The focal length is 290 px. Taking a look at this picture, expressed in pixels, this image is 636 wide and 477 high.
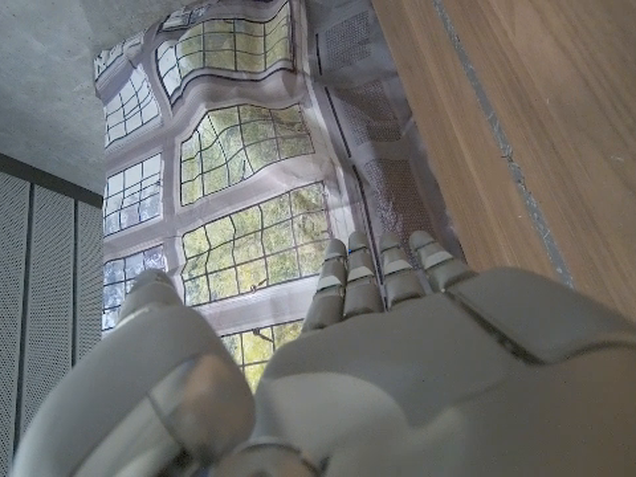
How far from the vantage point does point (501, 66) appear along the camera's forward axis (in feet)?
0.886

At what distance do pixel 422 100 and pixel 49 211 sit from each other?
66.90 inches

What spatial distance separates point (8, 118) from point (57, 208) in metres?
0.433

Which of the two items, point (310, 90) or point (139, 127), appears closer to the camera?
point (310, 90)

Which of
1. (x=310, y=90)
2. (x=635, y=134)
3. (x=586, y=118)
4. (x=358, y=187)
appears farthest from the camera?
(x=310, y=90)

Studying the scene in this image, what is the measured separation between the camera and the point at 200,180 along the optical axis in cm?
68.0

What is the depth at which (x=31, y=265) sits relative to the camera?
4.086ft

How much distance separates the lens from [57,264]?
1352 millimetres

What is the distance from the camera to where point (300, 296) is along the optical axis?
1.739 ft

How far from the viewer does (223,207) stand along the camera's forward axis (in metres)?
0.632

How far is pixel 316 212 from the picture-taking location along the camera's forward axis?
553mm

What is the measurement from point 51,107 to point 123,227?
773 mm

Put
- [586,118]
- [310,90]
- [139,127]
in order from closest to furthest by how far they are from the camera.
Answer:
1. [586,118]
2. [310,90]
3. [139,127]

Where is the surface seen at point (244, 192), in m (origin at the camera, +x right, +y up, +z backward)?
(-0.156, 0.088, -0.619)

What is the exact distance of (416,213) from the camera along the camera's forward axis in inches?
21.56

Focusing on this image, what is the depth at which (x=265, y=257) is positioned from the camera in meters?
0.567

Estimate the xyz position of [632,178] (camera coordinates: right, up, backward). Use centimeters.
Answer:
(17.9, 3.1, -17.4)

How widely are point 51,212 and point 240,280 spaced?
55.03 inches

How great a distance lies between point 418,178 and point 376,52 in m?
0.318

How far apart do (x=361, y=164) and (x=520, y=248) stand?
0.322m

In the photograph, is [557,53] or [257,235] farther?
[257,235]

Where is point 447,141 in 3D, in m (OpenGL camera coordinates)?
(0.196, 0.136, -0.459)

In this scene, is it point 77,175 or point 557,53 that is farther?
point 77,175
